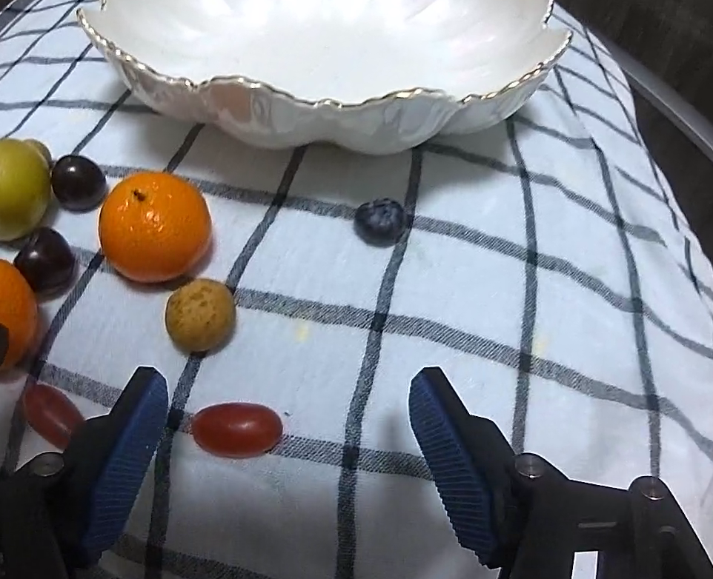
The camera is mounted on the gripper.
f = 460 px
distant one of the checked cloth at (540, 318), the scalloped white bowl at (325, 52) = scalloped white bowl
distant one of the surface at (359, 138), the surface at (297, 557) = surface at (359, 138)
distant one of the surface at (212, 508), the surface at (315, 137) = surface at (315, 137)
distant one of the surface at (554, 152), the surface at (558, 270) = surface at (554, 152)
